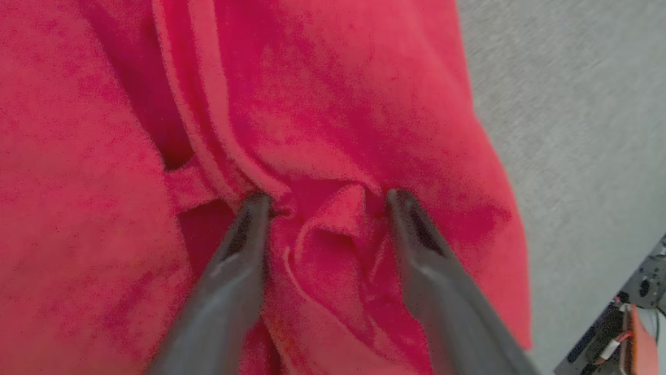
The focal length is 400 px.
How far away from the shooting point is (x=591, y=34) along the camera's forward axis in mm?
180

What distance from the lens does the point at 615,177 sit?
0.211 meters

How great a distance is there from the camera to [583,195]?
204 mm

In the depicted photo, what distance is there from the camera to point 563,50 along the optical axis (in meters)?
0.175

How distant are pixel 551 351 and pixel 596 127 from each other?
0.123 meters

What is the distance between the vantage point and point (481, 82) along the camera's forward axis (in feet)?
0.535

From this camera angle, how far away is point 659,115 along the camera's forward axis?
0.697 feet

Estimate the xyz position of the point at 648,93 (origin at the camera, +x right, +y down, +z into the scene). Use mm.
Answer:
(168, -49, 204)

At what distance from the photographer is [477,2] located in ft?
0.507

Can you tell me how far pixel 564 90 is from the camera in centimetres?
18.1

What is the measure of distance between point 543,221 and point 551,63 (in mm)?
76

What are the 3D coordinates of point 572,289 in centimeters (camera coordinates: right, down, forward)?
(12.9, 5.5, 22.1)

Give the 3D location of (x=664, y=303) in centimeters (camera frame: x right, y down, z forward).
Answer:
(55.3, 19.5, 67.2)

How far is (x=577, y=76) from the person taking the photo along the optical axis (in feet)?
0.597
